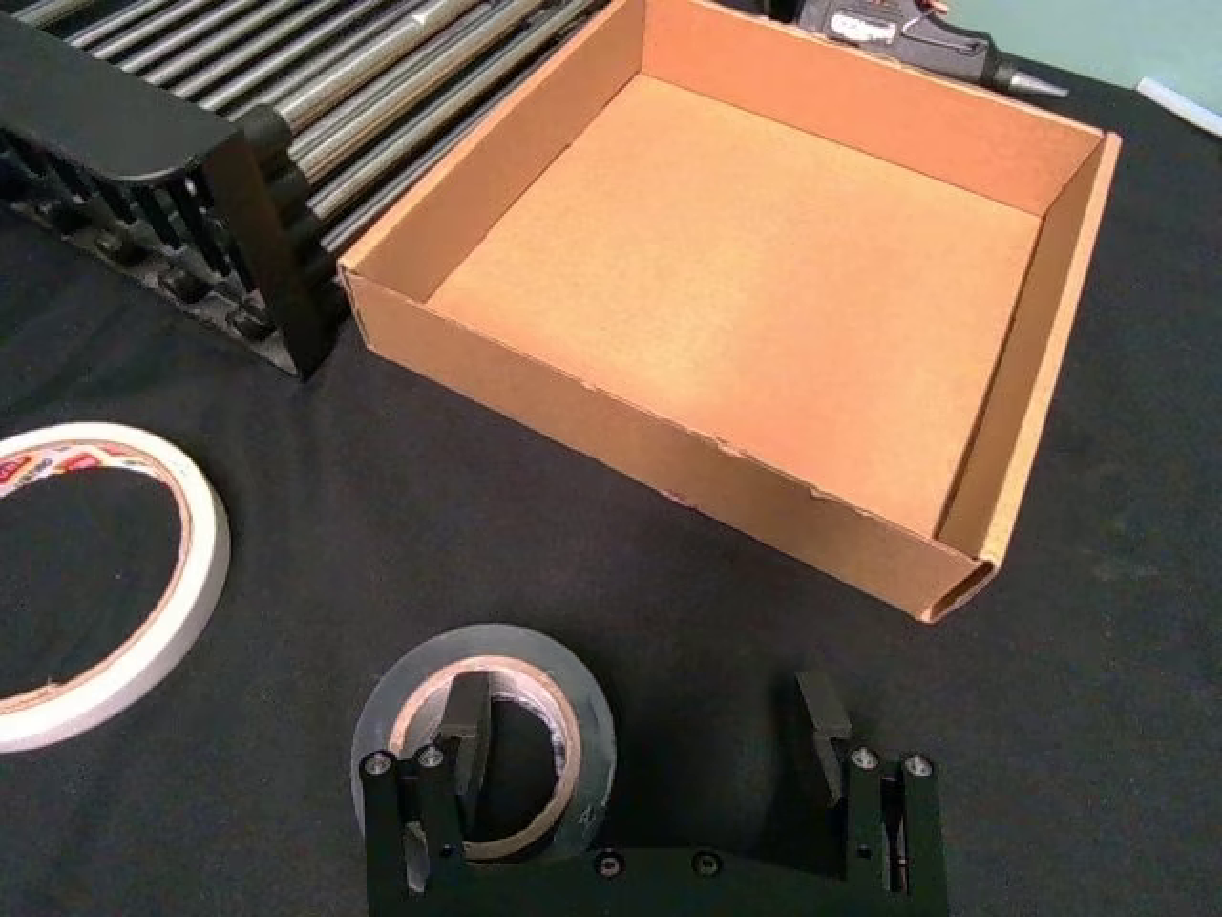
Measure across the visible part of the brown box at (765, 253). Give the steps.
Physical size ≈ 20.1 cm
Endpoints: (487, 117), (1051, 394)
Size in pixels = √((1051 - 487)² + (394 - 117)²) = 628 px
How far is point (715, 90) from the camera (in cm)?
33.4
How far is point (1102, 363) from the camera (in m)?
0.27
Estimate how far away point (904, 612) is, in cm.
21.3
